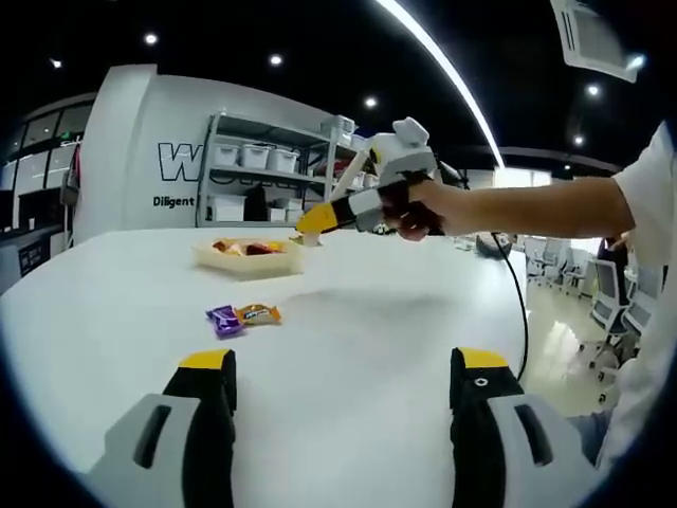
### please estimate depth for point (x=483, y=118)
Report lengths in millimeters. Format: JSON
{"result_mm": 2355}

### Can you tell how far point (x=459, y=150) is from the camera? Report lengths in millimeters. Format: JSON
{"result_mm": 4215}

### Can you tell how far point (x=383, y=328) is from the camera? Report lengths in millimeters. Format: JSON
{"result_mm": 218}

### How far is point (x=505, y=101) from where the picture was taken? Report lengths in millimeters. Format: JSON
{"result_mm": 2092}

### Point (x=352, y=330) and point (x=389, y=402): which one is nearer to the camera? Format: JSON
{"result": "point (x=389, y=402)"}

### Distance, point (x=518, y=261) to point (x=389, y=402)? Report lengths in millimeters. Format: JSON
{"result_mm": 995}

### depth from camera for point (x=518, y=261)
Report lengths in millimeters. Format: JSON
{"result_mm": 767}

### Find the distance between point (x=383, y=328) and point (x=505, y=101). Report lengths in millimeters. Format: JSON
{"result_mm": 3882}

